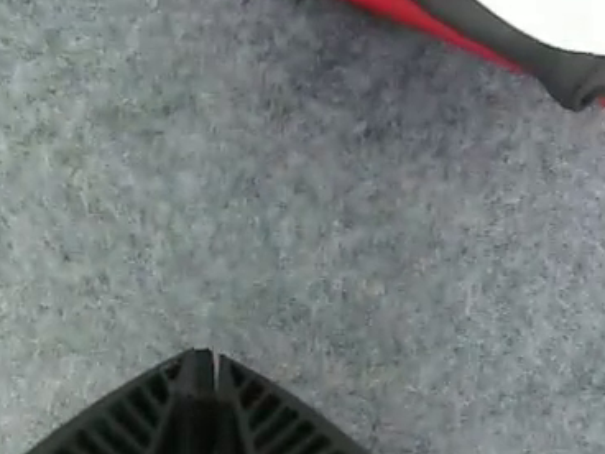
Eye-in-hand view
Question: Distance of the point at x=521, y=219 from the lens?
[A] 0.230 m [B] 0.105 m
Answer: A

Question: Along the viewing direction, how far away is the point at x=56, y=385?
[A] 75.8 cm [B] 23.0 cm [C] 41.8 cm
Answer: B

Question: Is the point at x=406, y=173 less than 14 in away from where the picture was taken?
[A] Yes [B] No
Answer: A

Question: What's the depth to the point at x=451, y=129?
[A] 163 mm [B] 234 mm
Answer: B

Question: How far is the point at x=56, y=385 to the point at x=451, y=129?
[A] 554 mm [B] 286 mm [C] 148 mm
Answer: C

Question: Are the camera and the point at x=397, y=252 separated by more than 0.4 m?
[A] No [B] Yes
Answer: A

